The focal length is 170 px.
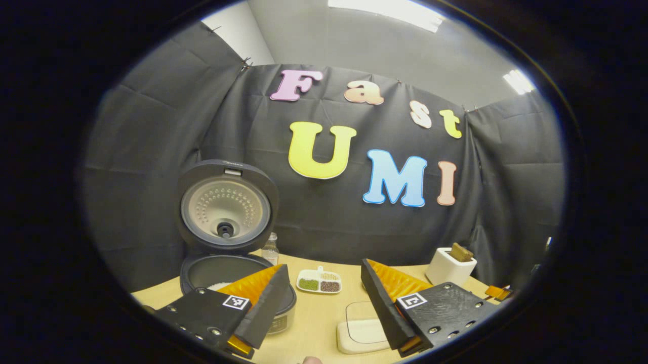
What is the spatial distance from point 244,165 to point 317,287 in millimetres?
522

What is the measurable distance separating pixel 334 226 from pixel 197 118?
1.07 m

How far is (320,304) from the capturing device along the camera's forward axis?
38.2 centimetres

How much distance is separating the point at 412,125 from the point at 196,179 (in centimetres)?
112.6

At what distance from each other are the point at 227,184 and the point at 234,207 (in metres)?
0.08

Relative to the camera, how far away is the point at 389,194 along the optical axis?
836 millimetres

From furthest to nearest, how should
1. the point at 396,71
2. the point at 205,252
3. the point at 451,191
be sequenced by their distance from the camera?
the point at 396,71, the point at 451,191, the point at 205,252

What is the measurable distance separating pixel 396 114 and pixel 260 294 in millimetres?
1124

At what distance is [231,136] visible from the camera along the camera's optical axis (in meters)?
0.79

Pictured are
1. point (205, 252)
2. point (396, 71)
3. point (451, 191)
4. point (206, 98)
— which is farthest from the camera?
point (396, 71)

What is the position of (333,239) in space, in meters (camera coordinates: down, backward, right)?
(0.327, -0.799, 0.055)

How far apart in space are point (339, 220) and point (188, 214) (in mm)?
685

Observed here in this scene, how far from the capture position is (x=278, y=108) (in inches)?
33.99

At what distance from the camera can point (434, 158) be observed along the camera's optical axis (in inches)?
33.87

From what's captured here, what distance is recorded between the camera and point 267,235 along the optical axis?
1.331 ft

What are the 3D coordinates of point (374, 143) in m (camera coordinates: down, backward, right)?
(-0.265, -0.862, 0.290)

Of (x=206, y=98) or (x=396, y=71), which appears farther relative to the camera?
(x=396, y=71)

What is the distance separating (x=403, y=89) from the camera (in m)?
0.90

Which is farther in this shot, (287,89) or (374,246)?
(287,89)

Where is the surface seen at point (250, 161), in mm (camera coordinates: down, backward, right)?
(-142, -797, -388)

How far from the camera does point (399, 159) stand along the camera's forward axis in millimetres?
855

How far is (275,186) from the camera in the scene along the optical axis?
0.35m
